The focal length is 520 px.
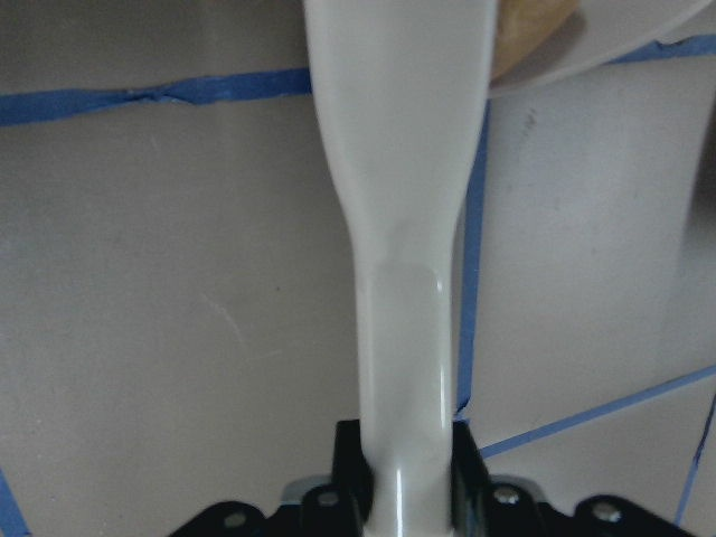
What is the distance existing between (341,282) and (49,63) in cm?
14.3

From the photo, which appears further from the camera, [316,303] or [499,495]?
[316,303]

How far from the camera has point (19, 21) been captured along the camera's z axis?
166 millimetres

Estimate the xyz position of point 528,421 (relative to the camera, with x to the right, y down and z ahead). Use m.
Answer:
(0.109, 0.098, 0.339)

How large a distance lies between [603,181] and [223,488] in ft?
0.857

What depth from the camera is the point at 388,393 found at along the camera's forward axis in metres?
0.136

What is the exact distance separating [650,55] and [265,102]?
0.198m

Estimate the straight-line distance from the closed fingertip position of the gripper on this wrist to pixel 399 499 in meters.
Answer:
0.022

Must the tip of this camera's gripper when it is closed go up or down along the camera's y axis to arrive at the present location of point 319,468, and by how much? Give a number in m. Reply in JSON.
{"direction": "down", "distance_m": 0.053}

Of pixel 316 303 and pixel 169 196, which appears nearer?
pixel 169 196

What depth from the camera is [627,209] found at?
29.8 cm

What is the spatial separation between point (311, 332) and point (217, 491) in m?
0.100

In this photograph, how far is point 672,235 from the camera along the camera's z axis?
1.051 feet

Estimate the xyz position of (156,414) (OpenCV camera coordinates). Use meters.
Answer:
(-0.095, 0.067, 0.240)

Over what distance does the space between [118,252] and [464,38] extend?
15.5cm

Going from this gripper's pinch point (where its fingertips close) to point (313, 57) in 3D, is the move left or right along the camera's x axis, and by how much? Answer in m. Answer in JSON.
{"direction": "left", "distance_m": 0.024}

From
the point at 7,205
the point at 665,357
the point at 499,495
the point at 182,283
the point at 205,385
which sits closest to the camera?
the point at 499,495

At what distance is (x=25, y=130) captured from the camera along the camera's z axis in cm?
17.9

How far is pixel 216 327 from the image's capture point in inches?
9.21

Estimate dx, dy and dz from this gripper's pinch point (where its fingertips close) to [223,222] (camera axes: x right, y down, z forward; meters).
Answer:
(-0.070, -0.078, 0.056)

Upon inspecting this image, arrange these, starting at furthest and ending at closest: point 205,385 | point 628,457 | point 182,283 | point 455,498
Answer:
point 628,457
point 205,385
point 182,283
point 455,498

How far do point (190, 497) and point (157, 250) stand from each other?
5.34 inches

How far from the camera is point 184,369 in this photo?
237 mm

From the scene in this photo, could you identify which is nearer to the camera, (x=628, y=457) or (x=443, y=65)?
(x=443, y=65)

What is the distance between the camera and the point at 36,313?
0.204m

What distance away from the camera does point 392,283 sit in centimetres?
13.3

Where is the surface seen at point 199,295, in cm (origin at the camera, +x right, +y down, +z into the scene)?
(-7.0, 1.1, 22.6)
